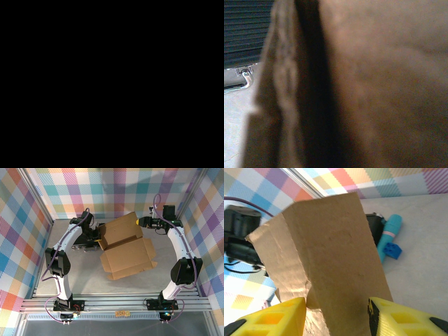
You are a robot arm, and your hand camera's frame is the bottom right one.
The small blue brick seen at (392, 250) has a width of 5 centimeters.
